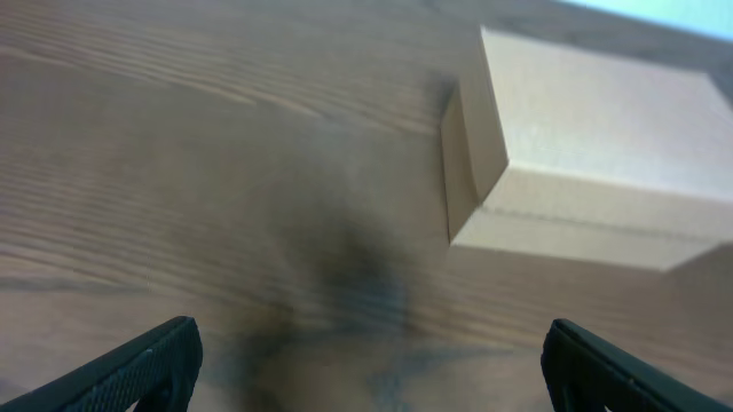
1. After going 6 cm forward, am I still short of the container at 594,149? Yes or no?
yes
2. The container at 594,149 is on the left or the right of the end effector?
right
